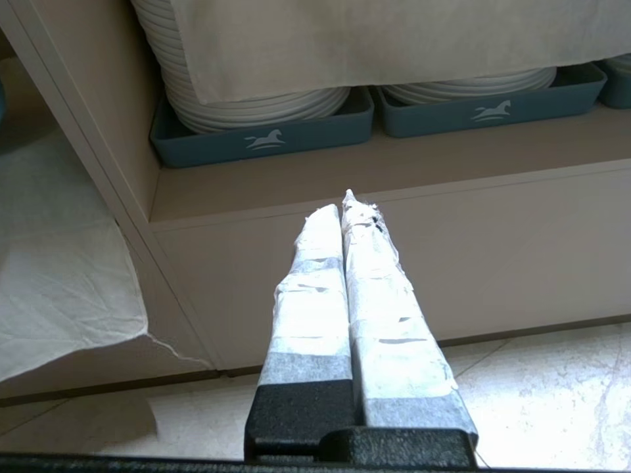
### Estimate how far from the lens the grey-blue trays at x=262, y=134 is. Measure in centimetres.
Around 45.5 centimetres

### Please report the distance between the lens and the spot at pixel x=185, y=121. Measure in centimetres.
Around 47.1 centimetres

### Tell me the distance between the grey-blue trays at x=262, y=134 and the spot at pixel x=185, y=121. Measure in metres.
Around 0.092 metres

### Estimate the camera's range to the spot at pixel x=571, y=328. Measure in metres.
Around 0.664 metres

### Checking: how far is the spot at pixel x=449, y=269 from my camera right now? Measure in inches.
Around 20.0 inches

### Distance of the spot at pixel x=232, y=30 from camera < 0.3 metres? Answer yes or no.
No

